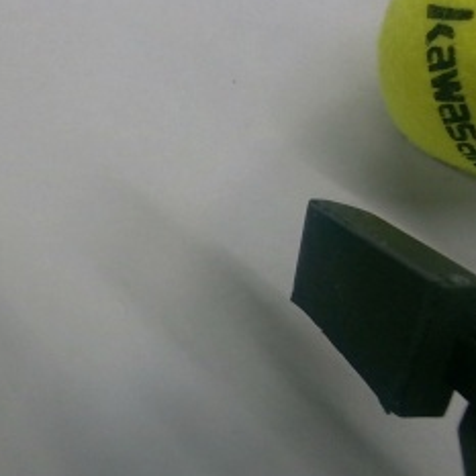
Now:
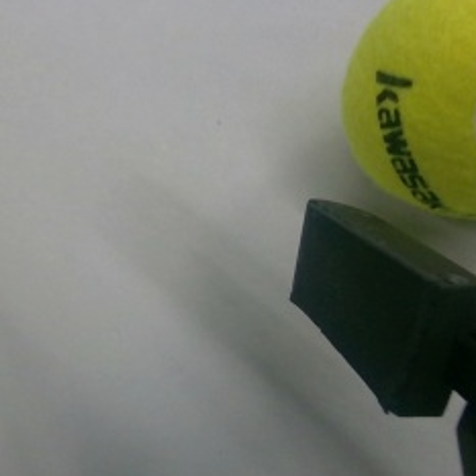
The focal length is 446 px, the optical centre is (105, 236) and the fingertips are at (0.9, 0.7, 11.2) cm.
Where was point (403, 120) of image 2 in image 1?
[458, 59]
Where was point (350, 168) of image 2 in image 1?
[380, 128]
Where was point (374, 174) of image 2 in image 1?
[413, 129]
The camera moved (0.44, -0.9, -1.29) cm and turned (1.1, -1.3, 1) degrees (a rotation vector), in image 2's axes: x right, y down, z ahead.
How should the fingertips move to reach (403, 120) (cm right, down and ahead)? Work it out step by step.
Same point in image 1: (458, 59)
Lens distortion: small
With the camera's turn undone = (458, 59) rotated by (-1.1, 1.3, -1) degrees = (469, 59)
Shift in x = 469 - 403 = 66 px
Pixels from centre = 469 - 105 = 364 px
Depth = (focal length * move right - pixels from centre * move ahead) / shift = (446 * 0.44 - 364 * (-1.29)) / 66 = (196.24 - (-469.56)) / 66 = 665.8 / 66 = 10.1 cm
Right of the camera = (x - centre x) * depth / focal length = (403 - 105) * 10.1 / 446 = 6.7 cm
Down from the camera = (y - centre y) * depth / focal length = (120 - 236) * 10.1 / 446 = -2.6 cm
From the fingertips = (right, down, depth) - fingertips = (6.7, -2.6, 10.1) - (0.9, 0.7, 11.2) = (5.8, -3.3, -1.1) cm
Between the fingers? no
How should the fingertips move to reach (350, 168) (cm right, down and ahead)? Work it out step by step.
Same point in image 1: (380, 128)
Lens distortion: small
With the camera's turn undone = (380, 128) rotated by (-1.1, 1.3, -1) degrees = (391, 131)
Shift in x = 391 - 350 = 41 px
Pixels from centre = 391 - 105 = 286 px
Depth = (focal length * move right - pixels from centre * move ahead) / shift = (446 * 0.44 - 286 * (-1.29)) / 41 = (196.24 - (-368.94)) / 41 = 565.18 / 41 = 13.8 cm
Right of the camera = (x - centre x) * depth / focal length = (350 - 105) * 13.8 / 446 = 7.6 cm
Down from the camera = (y - centre y) * depth / focal length = (168 - 236) * 13.8 / 446 = -2.1 cm
From the fingertips = (right, down, depth) - fingertips = (7.6, -2.1, 13.8) - (0.9, 0.7, 11.2) = (6.7, -2.8, 2.6) cm
Between the fingers? no
